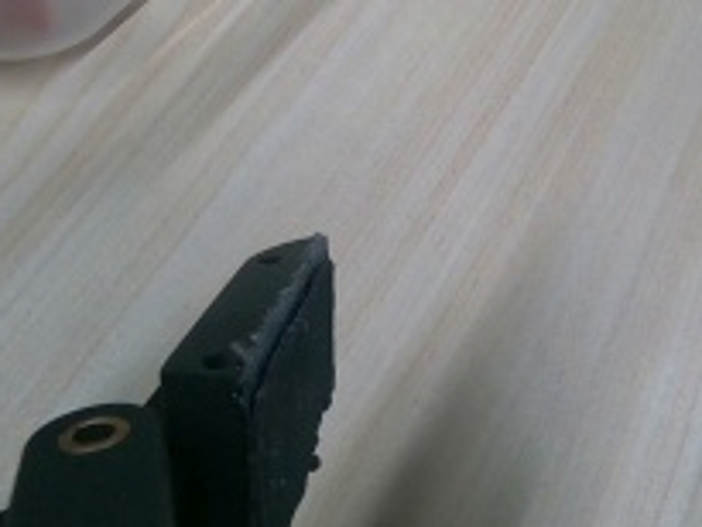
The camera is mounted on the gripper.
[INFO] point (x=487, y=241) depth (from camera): 15cm
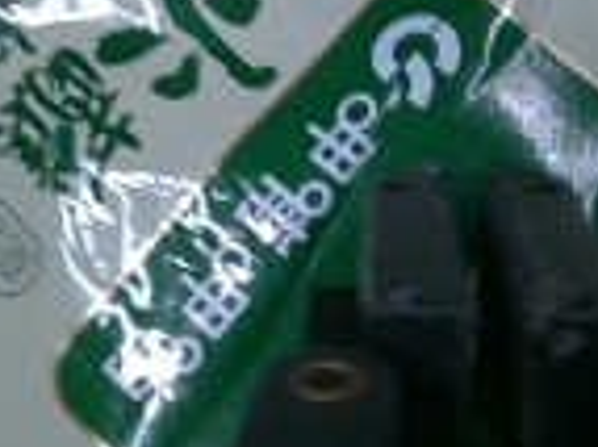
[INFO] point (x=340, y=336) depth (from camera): 9cm
